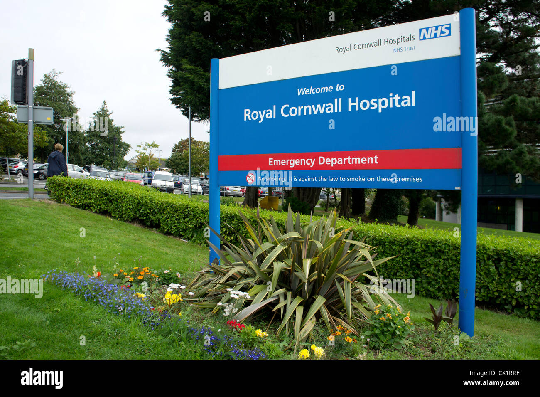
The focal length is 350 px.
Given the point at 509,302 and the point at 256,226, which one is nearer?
the point at 509,302

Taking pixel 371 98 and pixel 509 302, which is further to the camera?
pixel 509 302

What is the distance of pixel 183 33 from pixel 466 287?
665 inches

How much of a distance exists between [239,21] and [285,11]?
191 centimetres

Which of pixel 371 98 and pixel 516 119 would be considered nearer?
pixel 371 98

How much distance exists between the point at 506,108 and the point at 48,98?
5820cm

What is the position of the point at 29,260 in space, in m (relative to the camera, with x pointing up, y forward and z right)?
(-0.88, 4.95, -3.41)

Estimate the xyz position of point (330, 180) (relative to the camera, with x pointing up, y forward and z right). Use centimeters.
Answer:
(22, 432, 74)

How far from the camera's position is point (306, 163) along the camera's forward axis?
4.50 metres

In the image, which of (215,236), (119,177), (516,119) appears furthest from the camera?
(119,177)

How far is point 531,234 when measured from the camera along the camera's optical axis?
24.0 m

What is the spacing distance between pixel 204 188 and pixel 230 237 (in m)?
33.9

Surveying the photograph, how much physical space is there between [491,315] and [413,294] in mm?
1097

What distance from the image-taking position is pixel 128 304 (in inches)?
137

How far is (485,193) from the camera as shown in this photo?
1262 inches

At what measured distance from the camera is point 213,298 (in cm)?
407

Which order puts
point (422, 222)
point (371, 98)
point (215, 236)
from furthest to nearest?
1. point (422, 222)
2. point (215, 236)
3. point (371, 98)

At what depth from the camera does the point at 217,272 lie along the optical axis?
14.2ft

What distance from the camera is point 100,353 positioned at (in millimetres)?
2779

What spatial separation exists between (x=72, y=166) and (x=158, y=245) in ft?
99.8

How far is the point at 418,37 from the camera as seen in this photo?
3816 mm

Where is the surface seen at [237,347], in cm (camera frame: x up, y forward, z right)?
(-122, 286, -26)

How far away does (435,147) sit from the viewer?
12.3 feet
